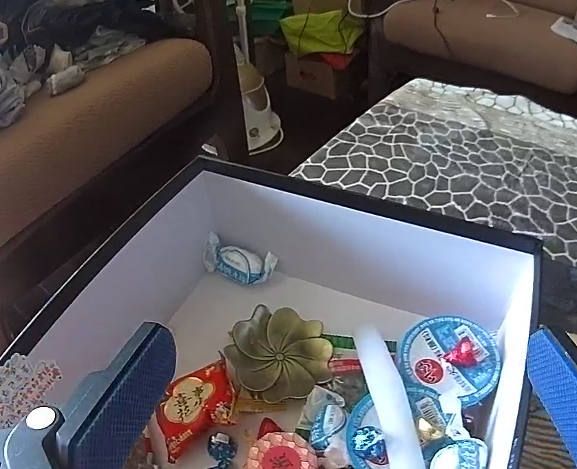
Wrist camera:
- What's the distance from my viewpoint to the spot at 5,176? A rough figure will do.
- Roughly 59 cm from the viewpoint.
- What's the distance from my viewpoint to the spot at 109,344? A rough figure will do.
- Roughly 30 cm from the viewpoint.
- What's the distance from my viewpoint to the spot at 522,405? A rough figure will do.
- Roughly 18 cm from the viewpoint.
- What's the distance from my viewpoint to the spot at 552,187? A rough figure will do.
- Roughly 47 cm from the viewpoint.
- What's the distance from my viewpoint to the spot at 566,85? A rough figure will do.
- Roughly 92 cm from the viewpoint.
- What's the distance from my viewpoint to the spot at 435,463? A rough figure will do.
- Roughly 21 cm from the viewpoint.
- What's the range from the camera to the spot at 484,374? A rough figure will do.
- It's roughly 26 cm from the lens.
